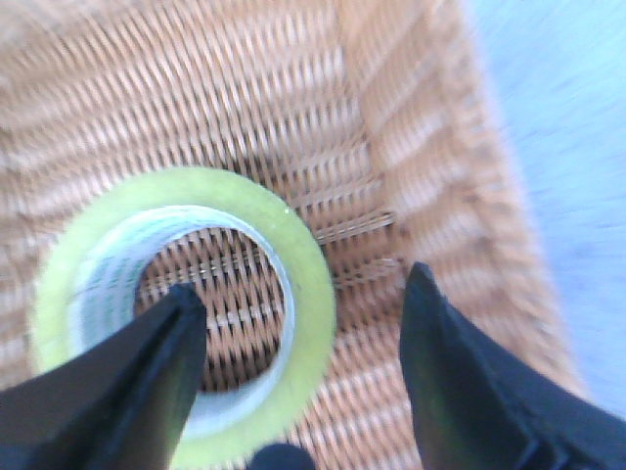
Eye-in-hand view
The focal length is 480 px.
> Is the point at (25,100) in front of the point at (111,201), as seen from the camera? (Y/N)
N
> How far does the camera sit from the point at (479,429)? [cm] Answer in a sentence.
The point at (479,429) sits about 7.9 centimeters away.
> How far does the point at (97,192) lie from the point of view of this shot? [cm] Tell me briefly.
Roughly 23.6 centimeters from the viewpoint.
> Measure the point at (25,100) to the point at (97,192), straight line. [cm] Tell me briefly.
Close to 6.3 centimeters.
